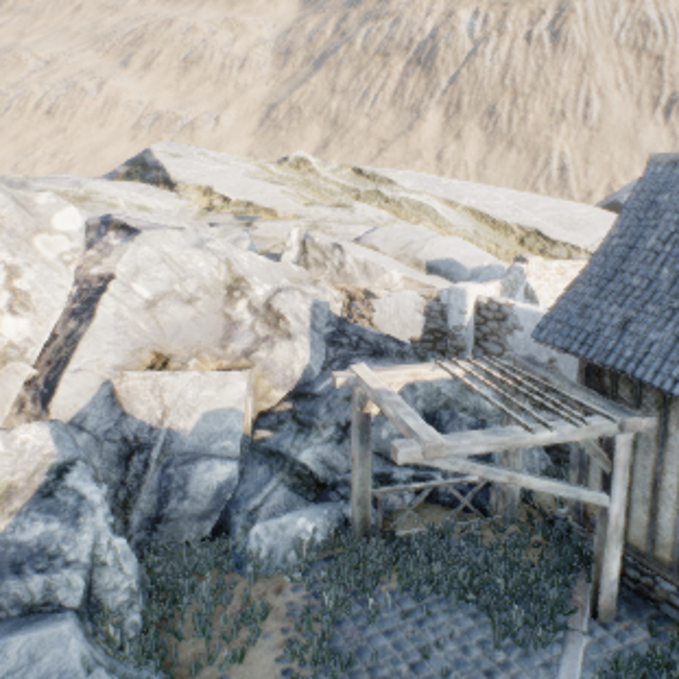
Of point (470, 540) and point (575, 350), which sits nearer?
point (575, 350)

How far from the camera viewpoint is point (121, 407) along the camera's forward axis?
43.3ft

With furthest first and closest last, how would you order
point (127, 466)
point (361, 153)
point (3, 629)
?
point (361, 153) → point (127, 466) → point (3, 629)

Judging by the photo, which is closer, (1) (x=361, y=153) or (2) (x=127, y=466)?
(2) (x=127, y=466)

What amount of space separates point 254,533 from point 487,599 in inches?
149

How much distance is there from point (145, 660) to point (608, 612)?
6145 mm

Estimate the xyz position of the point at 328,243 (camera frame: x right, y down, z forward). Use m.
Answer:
(-0.24, -2.60, 18.55)

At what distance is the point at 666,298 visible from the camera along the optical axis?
391 inches

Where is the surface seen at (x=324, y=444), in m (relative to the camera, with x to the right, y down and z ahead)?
(-0.24, 1.94, 13.34)

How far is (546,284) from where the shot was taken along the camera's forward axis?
22305 millimetres

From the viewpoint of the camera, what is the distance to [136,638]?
9123mm

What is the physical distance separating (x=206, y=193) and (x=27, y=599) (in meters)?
17.8

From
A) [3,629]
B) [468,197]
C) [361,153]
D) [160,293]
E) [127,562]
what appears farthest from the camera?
[361,153]

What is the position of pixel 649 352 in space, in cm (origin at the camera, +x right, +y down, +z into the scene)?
(436, 17, 952)

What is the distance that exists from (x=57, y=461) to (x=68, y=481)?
398mm

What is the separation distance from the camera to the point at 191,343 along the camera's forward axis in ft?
48.7

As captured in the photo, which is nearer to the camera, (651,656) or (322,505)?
(651,656)

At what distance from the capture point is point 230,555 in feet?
37.2

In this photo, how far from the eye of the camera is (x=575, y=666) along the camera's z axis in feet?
29.4

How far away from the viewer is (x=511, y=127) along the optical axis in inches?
2419

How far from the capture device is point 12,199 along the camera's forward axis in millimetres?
13896

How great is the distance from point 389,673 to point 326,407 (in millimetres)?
5903

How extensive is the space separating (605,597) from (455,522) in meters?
2.98
